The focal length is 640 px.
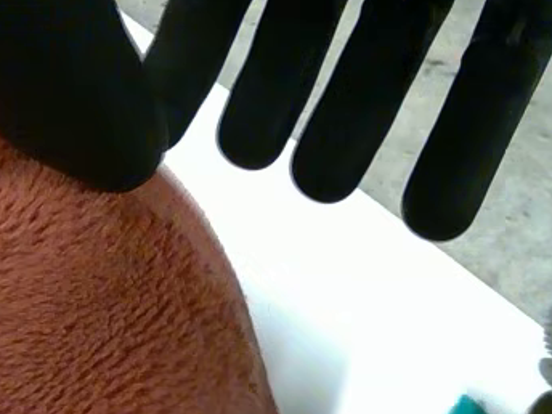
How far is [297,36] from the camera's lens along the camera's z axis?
13.5 cm

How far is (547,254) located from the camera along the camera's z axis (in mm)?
475

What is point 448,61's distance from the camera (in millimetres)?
464

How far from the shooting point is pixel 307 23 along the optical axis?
135 mm

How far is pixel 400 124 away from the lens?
0.482 metres

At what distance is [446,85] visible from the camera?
467mm

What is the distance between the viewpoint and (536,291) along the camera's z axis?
0.482 m
